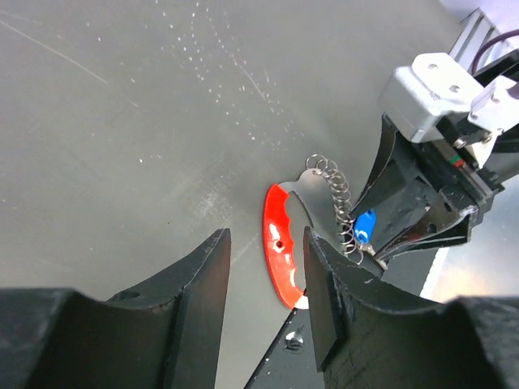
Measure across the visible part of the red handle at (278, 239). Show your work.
Actual size ≈ 11.5 cm
Edge pixels: (271, 186), (289, 307)
Size in the image = √((289 − 271)² + (307 − 186)²) = 122 px
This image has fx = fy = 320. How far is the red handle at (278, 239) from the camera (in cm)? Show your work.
Depth = focal length × actual size / size in the image = 320 × 11.5 / 122 = 30.2 cm
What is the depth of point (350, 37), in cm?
42.4
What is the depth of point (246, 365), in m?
0.265
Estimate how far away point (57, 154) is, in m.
0.251
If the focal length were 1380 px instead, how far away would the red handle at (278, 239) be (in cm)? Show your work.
Depth = focal length × actual size / size in the image = 1380 × 11.5 / 122 = 130.1 cm
